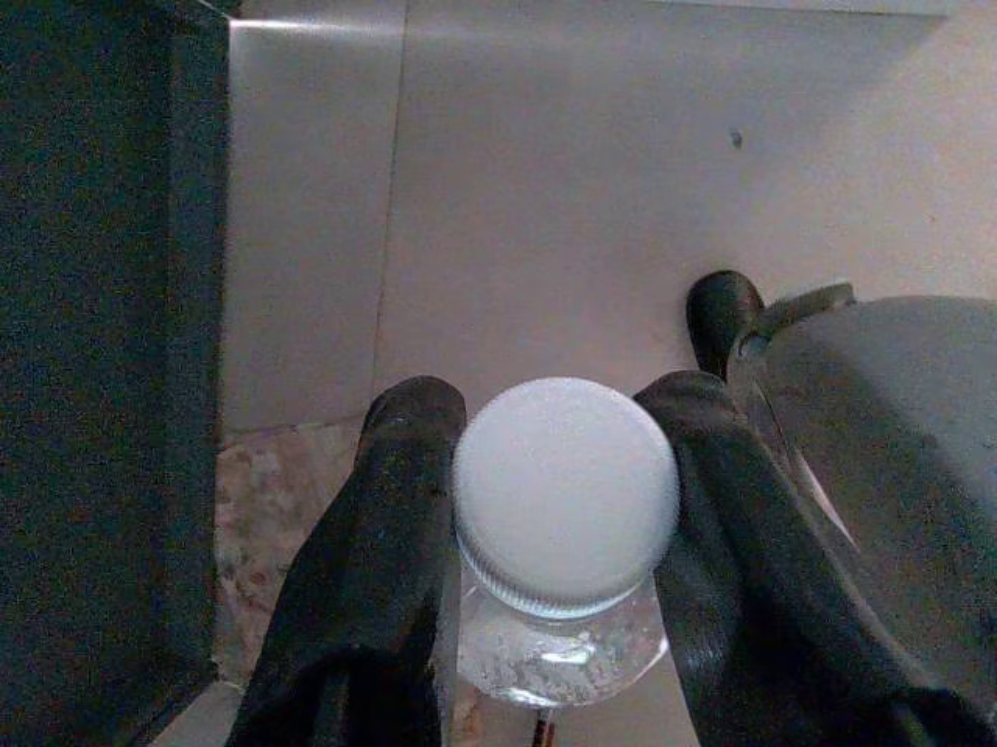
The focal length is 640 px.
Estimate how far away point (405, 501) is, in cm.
7.0
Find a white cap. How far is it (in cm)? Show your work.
Position in the image: (566, 473)
Edge pixels: (566, 378), (566, 617)
Apparent size = 617 − 378 = 239 px
True size ≈ 2.9 cm
Distance = focal length × true size / apparent size = 640 × 2.9 / 239 = 7.8 cm
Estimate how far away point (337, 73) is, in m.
0.684
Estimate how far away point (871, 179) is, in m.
0.591
